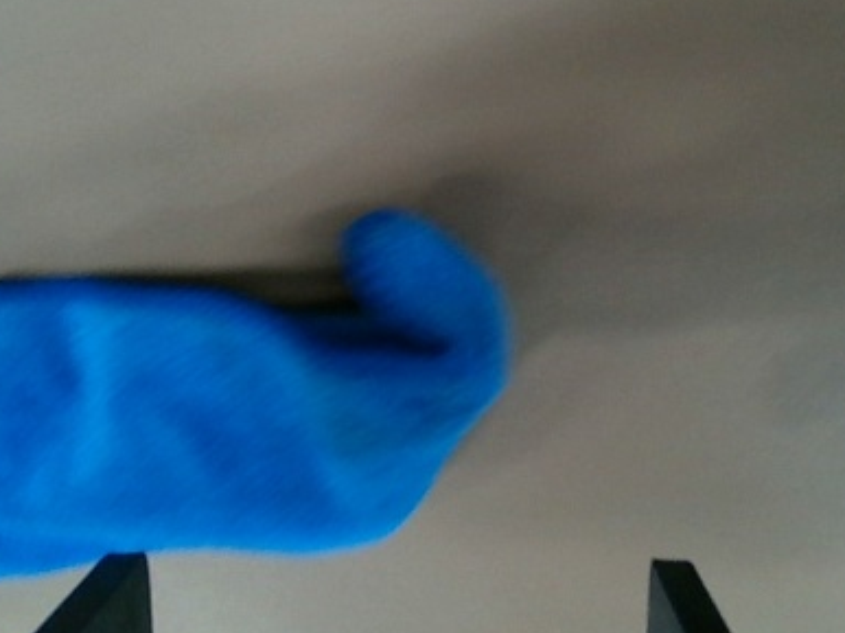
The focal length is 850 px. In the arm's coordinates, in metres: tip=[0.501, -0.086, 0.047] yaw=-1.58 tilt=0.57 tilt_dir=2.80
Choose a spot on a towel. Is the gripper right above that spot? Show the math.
Towel: pixel (12, 428)
Where the gripper would land: (446, 434)
Gap right in the image: about -0.118 m
Gap up in the image: about -0.021 m
Image right, in the arm's axes = (cos(yaw), sin(yaw)) = (cos(-1.58), sin(-1.58)) = (-0.009, -1.000)
Image up, in the arm's axes = (-sin(yaw), cos(yaw)) = (1.000, -0.009)
Move = gap right * image right + gap up * image up = -0.118 * (-0.009, -1.000) + (-0.021) * (1.000, -0.009) = (-0.020, 0.118) m
New position = tip + move = (0.501, -0.086) + (-0.020, 0.118) = (0.481, 0.032) m
Distance to move = sqrt((-0.020)^2 + 0.118^2) = 0.120 m
Lined up (within 0.02 m)? 0.120 >= 0.02, so no
